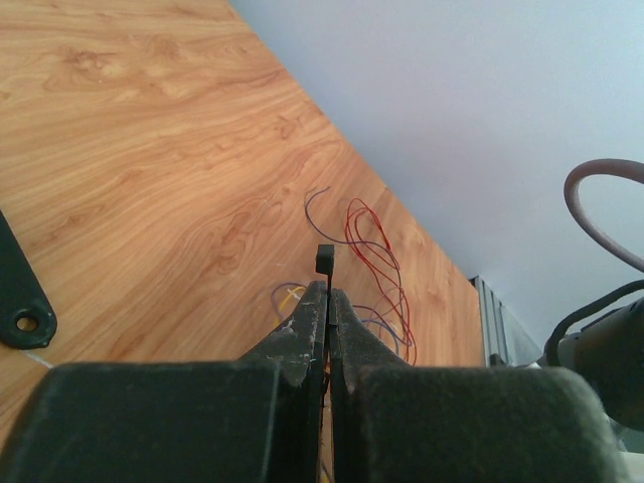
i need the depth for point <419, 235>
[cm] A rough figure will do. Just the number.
65
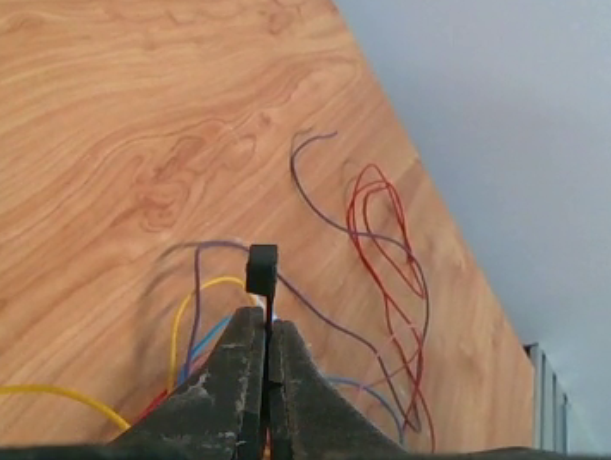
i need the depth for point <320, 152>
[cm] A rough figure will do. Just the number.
47
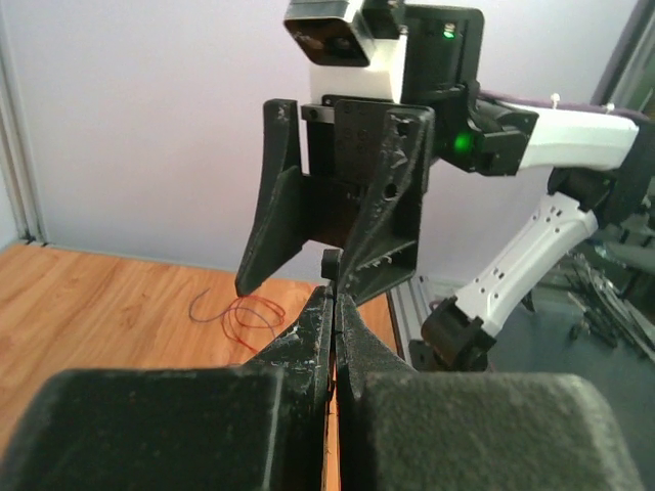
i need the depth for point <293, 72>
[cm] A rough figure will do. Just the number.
66
